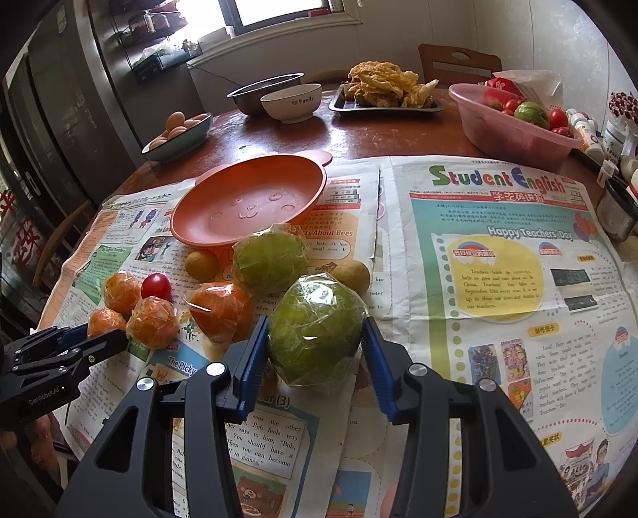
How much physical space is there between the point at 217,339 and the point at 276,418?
0.183 ft

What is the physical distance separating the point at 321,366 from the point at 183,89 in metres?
1.362

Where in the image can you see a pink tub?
[514, 123]

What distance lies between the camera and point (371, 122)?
339 millimetres

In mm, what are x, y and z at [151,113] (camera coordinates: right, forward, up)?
(-685, 703, 622)

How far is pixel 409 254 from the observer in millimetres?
166

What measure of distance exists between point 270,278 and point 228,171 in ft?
0.578

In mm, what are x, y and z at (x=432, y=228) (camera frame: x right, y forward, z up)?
(91, 177, 27)

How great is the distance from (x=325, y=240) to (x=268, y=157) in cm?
13.2

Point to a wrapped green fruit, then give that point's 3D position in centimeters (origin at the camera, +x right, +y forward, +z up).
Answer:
(314, 334), at (-0.1, 9.4, -2.8)

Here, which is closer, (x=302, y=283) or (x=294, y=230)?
(x=302, y=283)

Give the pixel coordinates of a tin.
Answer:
(615,210)

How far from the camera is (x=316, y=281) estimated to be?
11.5 centimetres

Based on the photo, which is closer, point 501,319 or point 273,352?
point 273,352

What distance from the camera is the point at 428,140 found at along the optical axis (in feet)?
0.905

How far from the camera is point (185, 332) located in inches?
6.30

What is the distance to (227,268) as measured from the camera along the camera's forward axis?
0.624 feet

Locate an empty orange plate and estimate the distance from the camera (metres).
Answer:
(247, 199), 0.245 metres

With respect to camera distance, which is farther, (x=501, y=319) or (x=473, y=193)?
(x=473, y=193)

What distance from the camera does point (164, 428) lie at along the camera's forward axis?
0.053 m

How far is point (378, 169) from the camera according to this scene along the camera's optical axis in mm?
236
